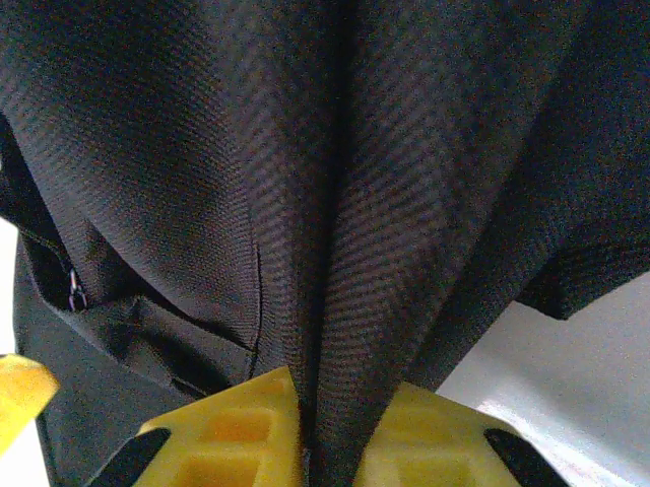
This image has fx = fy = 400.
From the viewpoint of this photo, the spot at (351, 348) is 6.4 centimetres away.
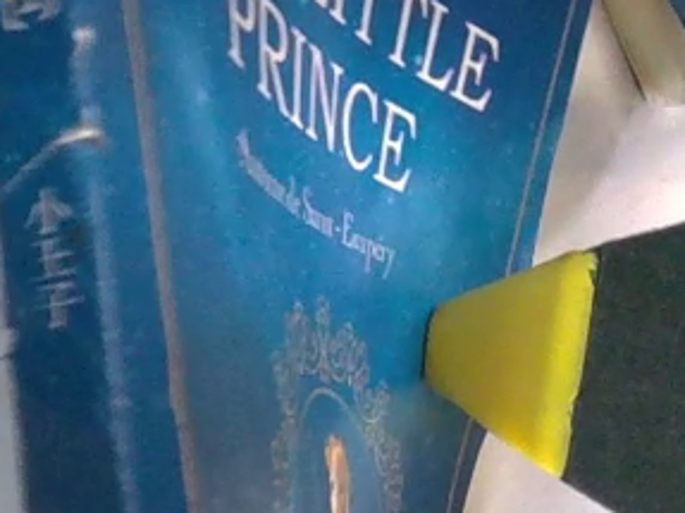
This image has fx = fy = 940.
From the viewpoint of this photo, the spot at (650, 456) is 13.9 centimetres away.
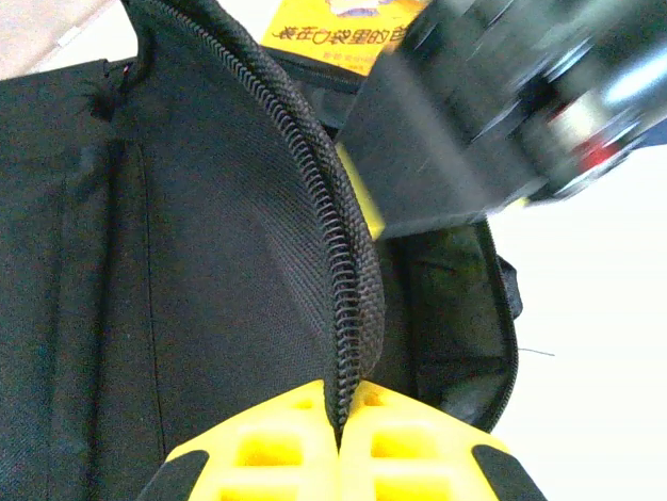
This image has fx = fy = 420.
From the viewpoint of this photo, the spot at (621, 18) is 9.7 centimetres away.
